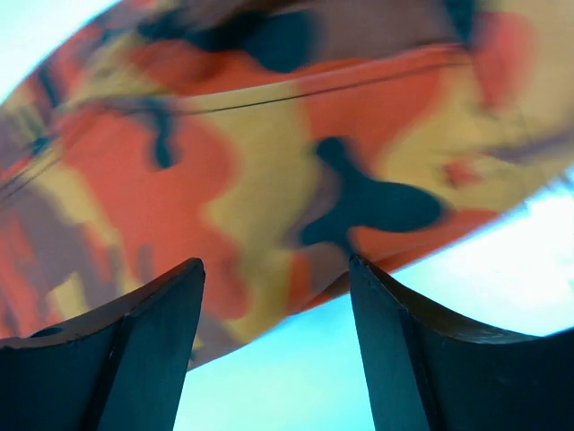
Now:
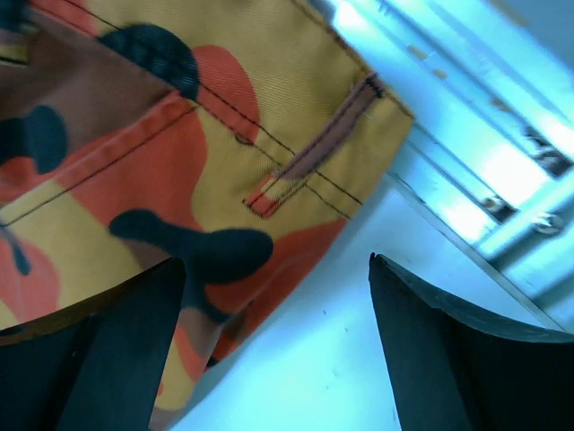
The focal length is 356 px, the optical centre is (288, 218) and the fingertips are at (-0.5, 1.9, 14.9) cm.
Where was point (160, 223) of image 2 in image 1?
[355, 157]
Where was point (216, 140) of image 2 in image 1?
[457, 101]
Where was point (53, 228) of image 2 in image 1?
[262, 128]
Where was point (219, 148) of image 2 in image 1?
[453, 109]
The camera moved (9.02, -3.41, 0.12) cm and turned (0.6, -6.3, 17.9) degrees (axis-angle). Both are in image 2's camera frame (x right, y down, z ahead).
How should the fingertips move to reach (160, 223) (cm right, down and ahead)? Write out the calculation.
Match in image 1: (355, 157)
Lens distortion: small
Without the rotation = (355, 157) rotated by (-0.6, 6.3, -17.9) degrees = (374, 135)
Shift in x = 374 − 160 = 214 px
Pixels from centre = 374 − 288 = 86 px
Depth = (focal length × move right − pixels from centre × move ahead) ÷ shift = (356 × 9.02 − 86 × 0.12) ÷ 214 = (3211.12 − 10.32) ÷ 214 = 3200.8 ÷ 214 = 15.0 cm
Right of the camera = (x − centre x) × depth ÷ focal length = (160 − 288) × 15.0 ÷ 356 = -5.4 cm
Down from the camera = (y − centre y) × depth ÷ focal length = (223 − 218) × 15.0 ÷ 356 = 0.2 cm
Offset = (right, down, depth) − fingertips = (-5.4, 0.2, 15.0) − (-0.5, 1.9, 14.9) = (-4.9, -1.7, 0.1) cm
If I closed now, would that point be between the fingertips? maybe
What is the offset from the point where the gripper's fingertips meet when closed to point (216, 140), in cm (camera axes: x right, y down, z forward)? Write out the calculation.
Match in image 1: (457, 101)
Lens distortion: small
Without the rotation = (457, 101) rotated by (-0.6, 6.3, -17.9) degrees = (459, 44)
Shift in x = 459 − 216 = 243 px
Pixels from centre = 459 − 288 = 171 px
Depth = (focal length × move right − pixels from centre × move ahead) ÷ shift = (356 × 9.02 − 171 × 0.12) ÷ 243 = (3211.12 − 20.52) ÷ 243 = 3190.6 ÷ 243 = 13.1 cm
Right of the camera = (x − centre x) × depth ÷ focal length = (216 − 288) × 13.1 ÷ 356 = -2.6 cm
Down from the camera = (y − centre y) × depth ÷ focal length = (140 − 218) × 13.1 ÷ 356 = -2.9 cm
Offset = (right, down, depth) − fingertips = (-2.6, -2.9, 13.1) − (-0.5, 1.9, 14.9) = (-2.1, -4.8, -1.8) cm
If I closed now, would that point be between the fingertips? no
